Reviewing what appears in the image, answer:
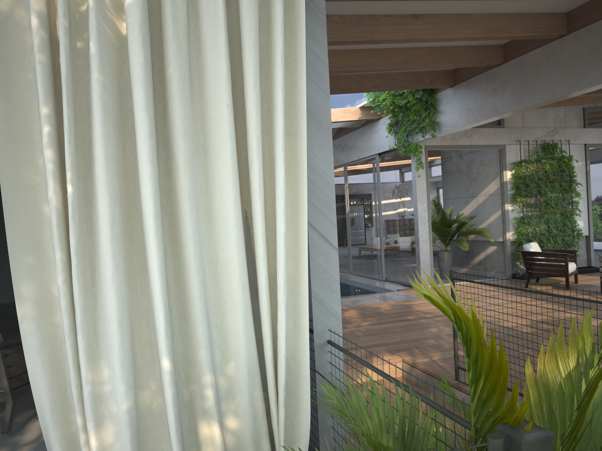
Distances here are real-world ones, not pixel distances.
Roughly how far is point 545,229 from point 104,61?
10200 millimetres

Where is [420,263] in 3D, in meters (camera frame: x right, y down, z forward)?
(2.21, 0.70, 9.69)

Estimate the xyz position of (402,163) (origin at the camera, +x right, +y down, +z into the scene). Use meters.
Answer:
(2.01, -1.22, 10.30)

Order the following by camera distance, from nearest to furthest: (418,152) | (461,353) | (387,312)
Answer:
1. (461,353)
2. (387,312)
3. (418,152)

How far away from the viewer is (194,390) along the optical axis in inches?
79.0

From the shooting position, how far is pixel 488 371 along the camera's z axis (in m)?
1.16

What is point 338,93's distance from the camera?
7.83m

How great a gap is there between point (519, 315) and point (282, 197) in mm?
5669

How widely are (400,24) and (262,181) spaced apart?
13.5 ft

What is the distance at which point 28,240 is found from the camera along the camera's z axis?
6.23ft

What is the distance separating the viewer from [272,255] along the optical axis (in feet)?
7.26

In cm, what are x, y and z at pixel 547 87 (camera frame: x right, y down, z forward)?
(306, -171, 648)

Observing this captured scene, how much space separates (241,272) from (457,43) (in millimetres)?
5935

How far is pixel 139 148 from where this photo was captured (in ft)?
6.16

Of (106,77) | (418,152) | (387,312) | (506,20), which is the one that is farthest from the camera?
(418,152)

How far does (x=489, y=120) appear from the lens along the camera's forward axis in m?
7.72

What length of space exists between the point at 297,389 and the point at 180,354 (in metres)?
0.53

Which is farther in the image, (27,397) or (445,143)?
(445,143)

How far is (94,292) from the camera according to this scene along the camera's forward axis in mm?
1893

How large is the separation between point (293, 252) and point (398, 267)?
8.77m

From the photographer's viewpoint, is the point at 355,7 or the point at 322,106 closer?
the point at 322,106

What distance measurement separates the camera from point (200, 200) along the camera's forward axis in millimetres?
2058

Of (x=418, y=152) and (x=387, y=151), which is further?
(x=387, y=151)
